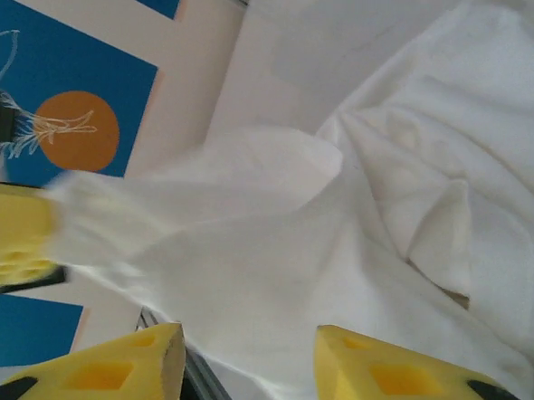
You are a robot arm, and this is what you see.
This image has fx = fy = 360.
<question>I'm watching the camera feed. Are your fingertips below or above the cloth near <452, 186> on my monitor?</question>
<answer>below</answer>
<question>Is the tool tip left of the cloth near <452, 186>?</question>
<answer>yes</answer>
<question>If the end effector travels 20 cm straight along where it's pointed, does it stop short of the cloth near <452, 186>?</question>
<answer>no</answer>
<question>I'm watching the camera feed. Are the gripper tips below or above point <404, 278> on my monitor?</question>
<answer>below</answer>
